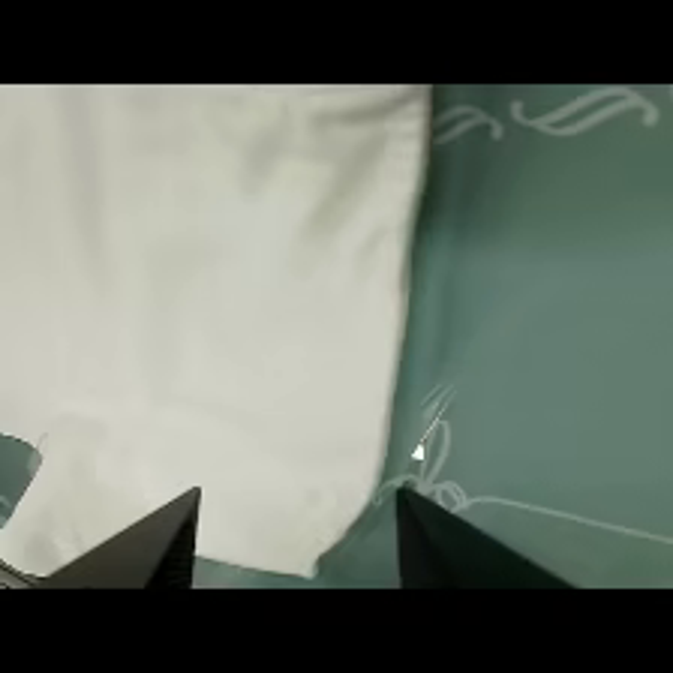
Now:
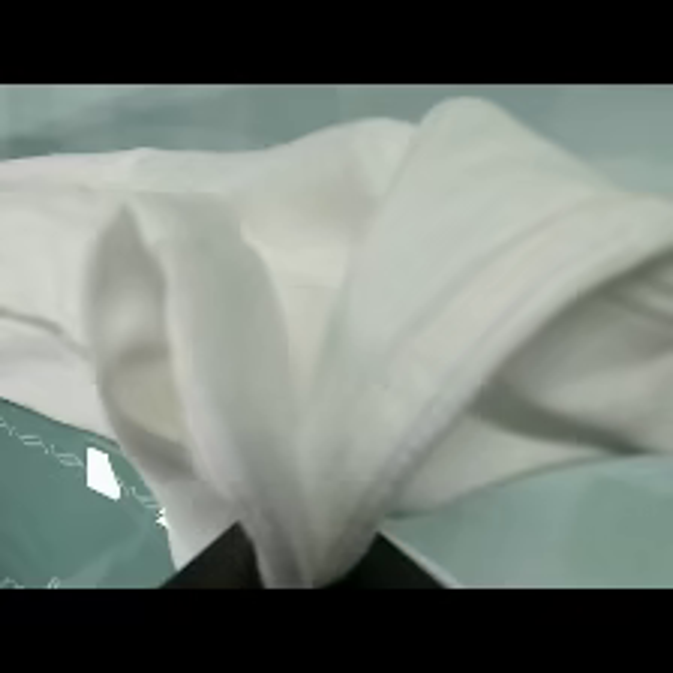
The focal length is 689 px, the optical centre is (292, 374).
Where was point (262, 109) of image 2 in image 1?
out of view
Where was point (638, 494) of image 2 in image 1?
out of view
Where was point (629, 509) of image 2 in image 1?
out of view
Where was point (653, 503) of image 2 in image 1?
out of view
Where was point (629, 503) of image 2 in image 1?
out of view
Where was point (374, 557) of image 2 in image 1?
on the gripper
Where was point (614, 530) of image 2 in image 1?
out of view
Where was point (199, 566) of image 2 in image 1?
on the gripper
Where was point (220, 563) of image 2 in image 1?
on the gripper
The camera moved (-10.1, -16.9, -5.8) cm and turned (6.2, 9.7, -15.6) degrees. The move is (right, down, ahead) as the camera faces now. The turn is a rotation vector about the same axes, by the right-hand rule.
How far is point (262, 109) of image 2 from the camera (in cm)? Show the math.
Same point in image 1: out of view, so can't triangulate
Depth ≈ 27.7 cm
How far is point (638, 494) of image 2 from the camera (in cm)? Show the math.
Same point in image 1: out of view, so can't triangulate
Depth ≈ 22.9 cm
